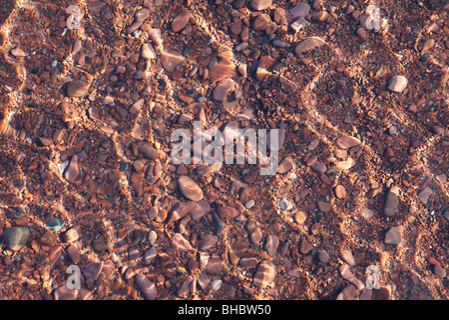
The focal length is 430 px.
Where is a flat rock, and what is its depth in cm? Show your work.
Position in the image: (309, 44)
Opposite edges: (294, 50), (323, 39)
Size in pixels = √((323 − 294)² + (50 − 39)²) = 31 px
Real size ≈ 5.1 cm
Depth = focal length × real size / size in pixels = 430 × 5.1 / 31 = 70.7 cm
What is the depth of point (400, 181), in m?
0.69
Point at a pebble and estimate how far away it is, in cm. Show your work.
Position in the image: (392, 202)
Opposite edges: (389, 216), (395, 186)
Size in pixels = √((395 − 389)² + (216 − 186)²) = 31 px
Real size ≈ 4.9 cm
Depth = focal length × real size / size in pixels = 430 × 4.9 / 31 = 68.0 cm
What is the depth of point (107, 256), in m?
0.67
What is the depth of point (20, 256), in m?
0.66
